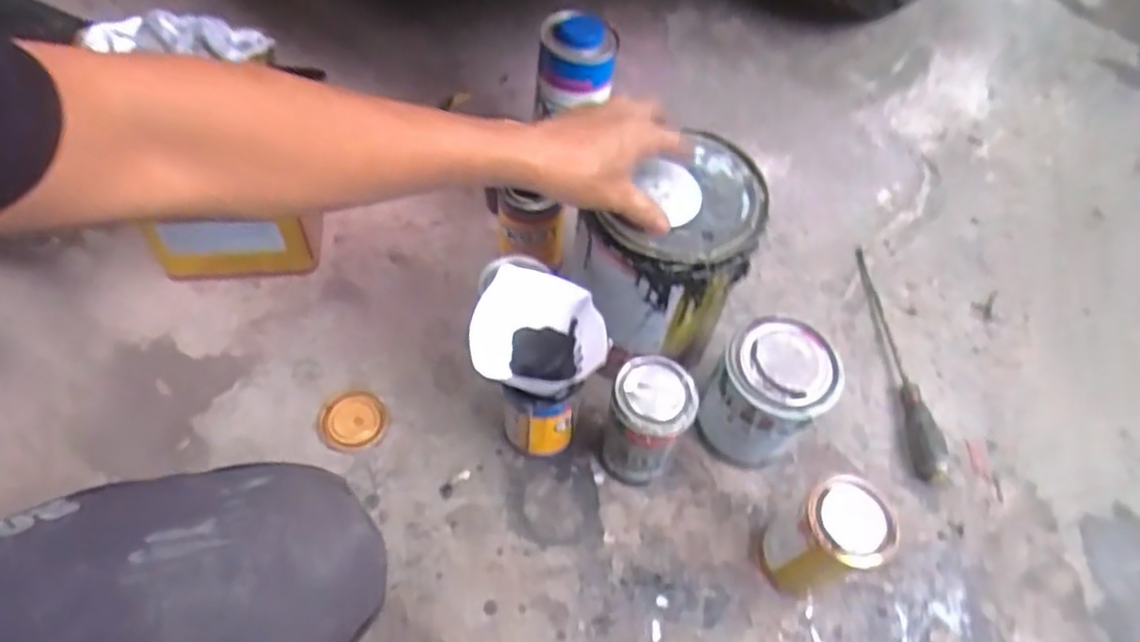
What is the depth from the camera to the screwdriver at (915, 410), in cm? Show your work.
Edges: (862, 249), (924, 480)
Physical size parallel to the image plane ≈ 26.6 cm
Size in the image = √((924 - 862)² + (480 - 249)²) = 239 px
Focal length ≈ 720 px
Depth = focal length × physical size / size in the image = 720 × 26.6 / 239 = 80.1 cm
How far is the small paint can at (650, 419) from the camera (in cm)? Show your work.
Edges: (646, 355), (646, 483)
Physical size parallel to the image plane ≈ 11.8 cm
Size in the image = 483 - 355 = 128 px
Depth = focal length × physical size / size in the image = 720 × 11.8 / 128 = 66.4 cm
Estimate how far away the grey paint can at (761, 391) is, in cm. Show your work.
Edges: (706, 444), (819, 332)
Physical size parallel to the image plane ≈ 15.2 cm
Size in the image = √((819 - 706)² + (444 - 332)²) = 159 px
Depth = focal length × physical size / size in the image = 720 × 15.2 / 159 = 68.8 cm
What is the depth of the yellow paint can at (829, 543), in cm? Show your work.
Edges: (760, 560), (890, 508)
Physical size parallel to the image plane ≈ 12.1 cm
Size in the image = √((890 - 760)² + (560 - 508)²) = 140 px
Depth = focal length × physical size / size in the image = 720 × 12.1 / 140 = 62.2 cm
